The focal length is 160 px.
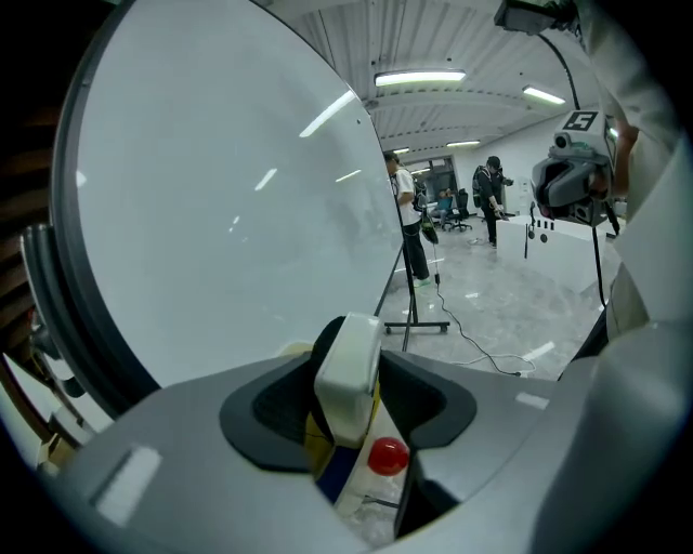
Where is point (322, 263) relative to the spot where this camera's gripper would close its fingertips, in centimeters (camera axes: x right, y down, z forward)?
(-4.3, -6.9, 13.8)

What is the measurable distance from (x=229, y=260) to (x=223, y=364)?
0.293ft

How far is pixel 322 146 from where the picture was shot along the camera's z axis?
0.28m

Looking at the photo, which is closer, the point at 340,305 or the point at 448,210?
the point at 340,305

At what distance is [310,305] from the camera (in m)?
0.21

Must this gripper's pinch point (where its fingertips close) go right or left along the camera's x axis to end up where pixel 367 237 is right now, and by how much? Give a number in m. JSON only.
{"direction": "right", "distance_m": 0.055}

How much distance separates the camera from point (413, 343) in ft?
4.22

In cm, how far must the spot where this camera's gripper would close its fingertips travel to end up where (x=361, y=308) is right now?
24.2

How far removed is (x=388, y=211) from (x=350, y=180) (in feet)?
1.38

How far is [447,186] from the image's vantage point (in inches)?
165.21

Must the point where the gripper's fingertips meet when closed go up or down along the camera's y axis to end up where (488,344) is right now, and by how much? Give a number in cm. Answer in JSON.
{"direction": "down", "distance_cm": 51.5}

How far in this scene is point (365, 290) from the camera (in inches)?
15.10

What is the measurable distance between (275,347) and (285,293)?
60 millimetres

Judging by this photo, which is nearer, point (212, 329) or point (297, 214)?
point (212, 329)

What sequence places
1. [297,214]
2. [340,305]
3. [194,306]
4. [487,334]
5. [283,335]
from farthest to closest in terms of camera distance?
[487,334]
[340,305]
[297,214]
[283,335]
[194,306]

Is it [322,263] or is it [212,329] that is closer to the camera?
[212,329]

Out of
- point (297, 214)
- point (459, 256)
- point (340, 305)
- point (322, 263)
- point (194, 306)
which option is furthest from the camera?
point (459, 256)

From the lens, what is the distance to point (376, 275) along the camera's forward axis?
1.534 feet

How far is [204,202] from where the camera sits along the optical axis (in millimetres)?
106

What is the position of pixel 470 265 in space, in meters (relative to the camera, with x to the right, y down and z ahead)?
(1.906, -0.122, 2.124)

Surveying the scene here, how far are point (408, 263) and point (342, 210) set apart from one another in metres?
0.97

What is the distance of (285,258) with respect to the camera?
186mm

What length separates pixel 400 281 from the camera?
2296 millimetres

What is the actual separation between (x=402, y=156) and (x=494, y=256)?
3.87m

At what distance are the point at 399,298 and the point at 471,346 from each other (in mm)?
1007

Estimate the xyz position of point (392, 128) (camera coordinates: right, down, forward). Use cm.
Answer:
(112.4, -344.6, 301.7)

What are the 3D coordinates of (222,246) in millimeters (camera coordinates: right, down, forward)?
(-106, -24, 121)
